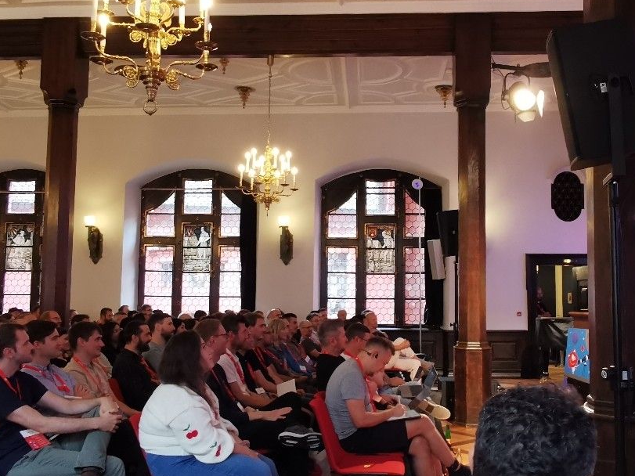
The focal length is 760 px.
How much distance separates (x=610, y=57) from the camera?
2.53 m

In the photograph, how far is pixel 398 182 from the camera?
490 inches

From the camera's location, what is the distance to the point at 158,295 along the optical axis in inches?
496

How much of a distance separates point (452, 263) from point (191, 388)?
8188 millimetres

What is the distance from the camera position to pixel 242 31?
792cm

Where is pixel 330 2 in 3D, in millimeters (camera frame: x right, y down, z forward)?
(153, -2400, 7728)

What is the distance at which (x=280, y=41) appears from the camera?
789 centimetres

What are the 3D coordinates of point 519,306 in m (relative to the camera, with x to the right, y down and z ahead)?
(3.12, 1.05, 11.48)

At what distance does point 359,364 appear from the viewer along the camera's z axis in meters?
4.37

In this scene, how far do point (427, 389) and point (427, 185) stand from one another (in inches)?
255

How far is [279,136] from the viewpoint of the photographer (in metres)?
12.1

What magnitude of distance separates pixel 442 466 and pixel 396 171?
8364mm

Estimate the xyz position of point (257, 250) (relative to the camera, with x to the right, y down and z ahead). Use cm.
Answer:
(-94, 21, 1218)

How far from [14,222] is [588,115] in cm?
1190

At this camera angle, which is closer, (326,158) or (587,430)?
(587,430)

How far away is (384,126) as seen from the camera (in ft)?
39.1

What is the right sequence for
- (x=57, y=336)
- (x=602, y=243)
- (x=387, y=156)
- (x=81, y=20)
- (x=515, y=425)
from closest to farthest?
1. (x=515, y=425)
2. (x=602, y=243)
3. (x=57, y=336)
4. (x=81, y=20)
5. (x=387, y=156)

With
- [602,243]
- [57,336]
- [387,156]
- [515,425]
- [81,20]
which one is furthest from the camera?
[387,156]

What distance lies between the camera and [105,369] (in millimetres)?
5397

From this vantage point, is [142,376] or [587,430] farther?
[142,376]

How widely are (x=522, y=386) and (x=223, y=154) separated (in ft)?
36.9

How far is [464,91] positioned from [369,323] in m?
2.65

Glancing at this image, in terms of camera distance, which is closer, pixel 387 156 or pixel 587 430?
pixel 587 430
